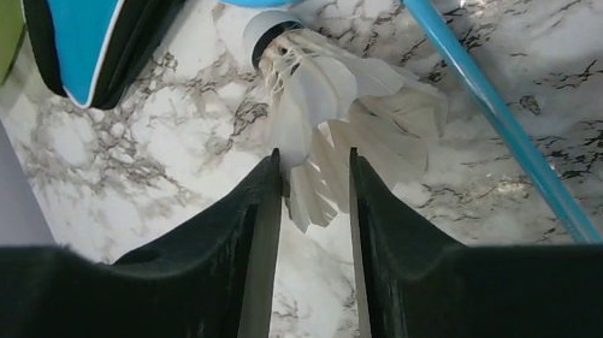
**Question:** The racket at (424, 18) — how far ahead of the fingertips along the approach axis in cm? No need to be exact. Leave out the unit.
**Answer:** 3

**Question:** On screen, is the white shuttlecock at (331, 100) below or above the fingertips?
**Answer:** above

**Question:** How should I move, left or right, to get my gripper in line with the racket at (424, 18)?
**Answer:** right

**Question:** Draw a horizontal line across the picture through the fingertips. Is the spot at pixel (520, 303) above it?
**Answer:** no

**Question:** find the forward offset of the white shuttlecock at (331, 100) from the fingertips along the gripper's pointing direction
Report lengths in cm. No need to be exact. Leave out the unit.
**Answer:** 1

